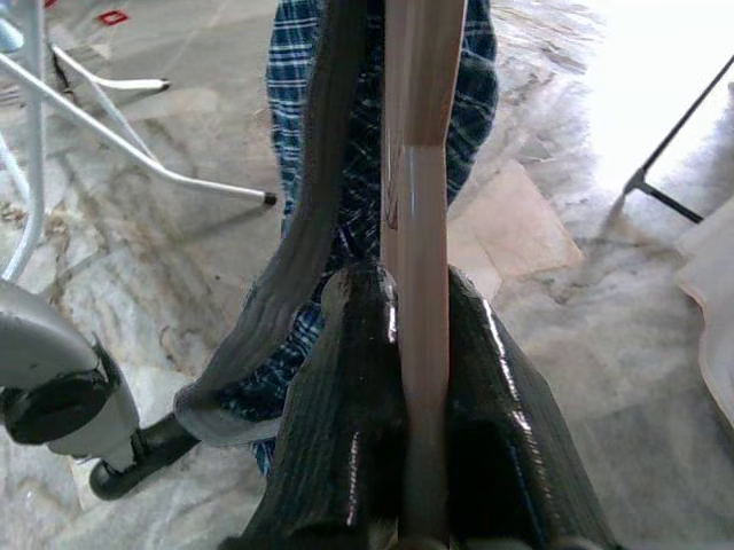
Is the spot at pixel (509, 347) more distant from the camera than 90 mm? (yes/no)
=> No.
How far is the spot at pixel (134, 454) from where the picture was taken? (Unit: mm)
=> 663 mm.
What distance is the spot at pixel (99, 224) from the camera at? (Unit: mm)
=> 982 mm.
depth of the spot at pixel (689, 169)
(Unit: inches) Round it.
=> 46 in.
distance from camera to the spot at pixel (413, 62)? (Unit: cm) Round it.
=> 6 cm.
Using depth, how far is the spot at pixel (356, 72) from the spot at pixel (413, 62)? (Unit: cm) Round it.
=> 7 cm.
